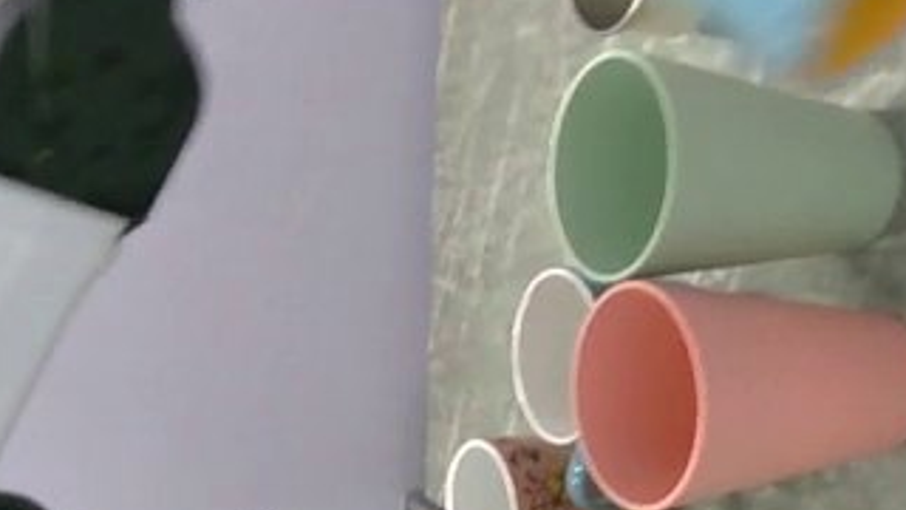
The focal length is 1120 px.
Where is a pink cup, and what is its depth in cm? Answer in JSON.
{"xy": [706, 395], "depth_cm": 38.3}
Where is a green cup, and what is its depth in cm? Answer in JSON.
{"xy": [683, 168], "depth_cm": 39.0}
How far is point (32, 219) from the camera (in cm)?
32.2
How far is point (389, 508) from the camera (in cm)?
93.4
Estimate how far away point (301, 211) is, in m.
0.85
